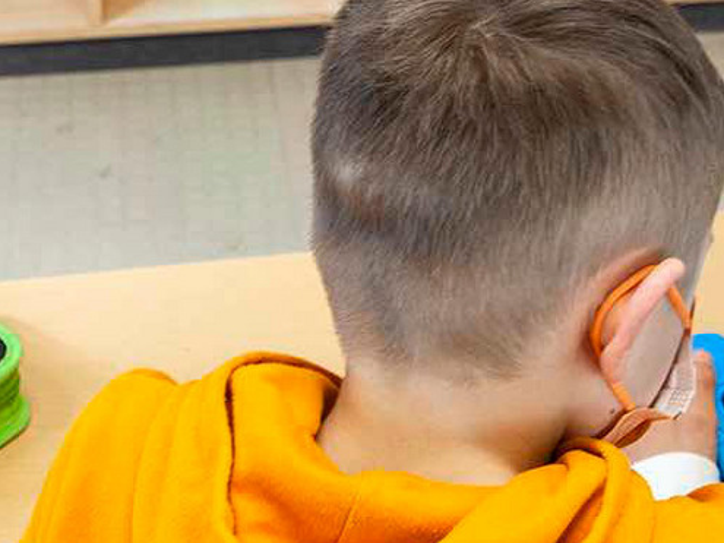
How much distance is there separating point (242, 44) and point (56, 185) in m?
0.49

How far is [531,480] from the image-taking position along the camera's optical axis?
841 millimetres

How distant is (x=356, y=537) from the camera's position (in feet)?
2.64

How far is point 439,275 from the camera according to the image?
0.86m

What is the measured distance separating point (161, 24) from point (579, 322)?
2033 millimetres

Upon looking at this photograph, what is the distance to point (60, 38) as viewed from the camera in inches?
112

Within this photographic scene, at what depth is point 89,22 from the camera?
9.22ft

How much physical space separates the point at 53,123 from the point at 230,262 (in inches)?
56.5

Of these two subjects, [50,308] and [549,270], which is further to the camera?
[50,308]

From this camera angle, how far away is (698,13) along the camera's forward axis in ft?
9.97

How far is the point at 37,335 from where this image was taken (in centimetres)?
131

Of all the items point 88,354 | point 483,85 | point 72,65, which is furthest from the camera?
point 72,65

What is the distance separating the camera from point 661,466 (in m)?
1.08

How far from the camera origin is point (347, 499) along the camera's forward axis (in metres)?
0.80

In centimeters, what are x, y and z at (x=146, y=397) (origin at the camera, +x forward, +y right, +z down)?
(95, -11, 7)

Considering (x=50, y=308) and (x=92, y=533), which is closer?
(x=92, y=533)

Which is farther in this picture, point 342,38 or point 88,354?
point 88,354

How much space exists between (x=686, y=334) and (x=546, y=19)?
0.24 meters

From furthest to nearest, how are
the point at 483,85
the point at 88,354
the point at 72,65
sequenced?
the point at 72,65 → the point at 88,354 → the point at 483,85

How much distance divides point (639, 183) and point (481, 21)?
11cm

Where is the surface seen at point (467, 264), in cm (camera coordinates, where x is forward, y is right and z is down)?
(85, 5, 0)

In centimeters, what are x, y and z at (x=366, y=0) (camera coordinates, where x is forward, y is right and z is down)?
(88, 0, -14)

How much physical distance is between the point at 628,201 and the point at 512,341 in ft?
0.30
